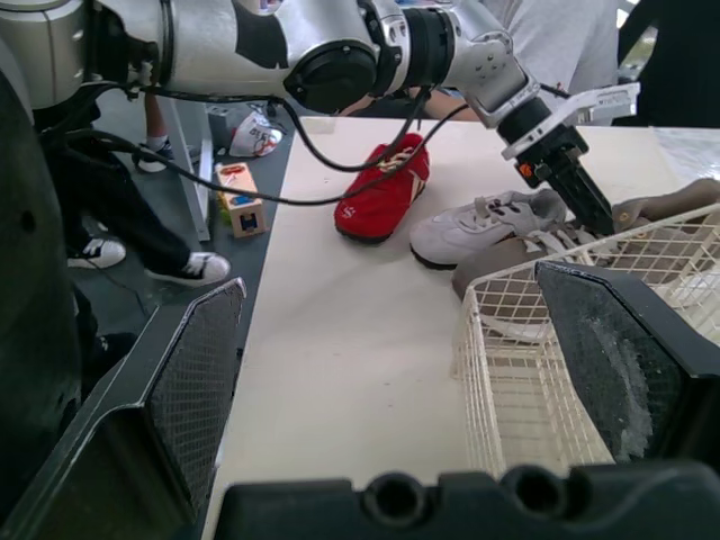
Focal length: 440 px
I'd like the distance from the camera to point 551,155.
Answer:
390 millimeters
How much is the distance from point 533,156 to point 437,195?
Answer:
178 millimeters
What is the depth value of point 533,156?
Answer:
395 millimeters
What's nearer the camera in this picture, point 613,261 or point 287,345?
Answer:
point 613,261
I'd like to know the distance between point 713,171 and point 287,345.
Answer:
682 millimeters
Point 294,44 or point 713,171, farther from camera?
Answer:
point 713,171
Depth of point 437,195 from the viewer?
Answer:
563 millimeters
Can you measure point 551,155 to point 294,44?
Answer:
240 millimeters
